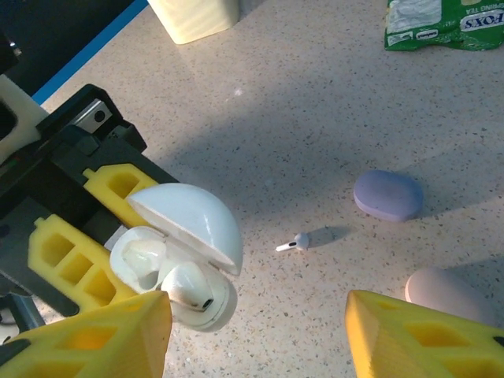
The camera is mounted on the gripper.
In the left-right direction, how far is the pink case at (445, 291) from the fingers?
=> 0.142 meters to the right.
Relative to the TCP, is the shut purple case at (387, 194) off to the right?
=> Yep.
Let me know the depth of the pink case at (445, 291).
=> 0.228 meters.
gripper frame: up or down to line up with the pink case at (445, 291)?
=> Down.
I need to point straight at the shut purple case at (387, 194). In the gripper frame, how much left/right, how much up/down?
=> 0.117 meters to the right / 0.050 meters down.
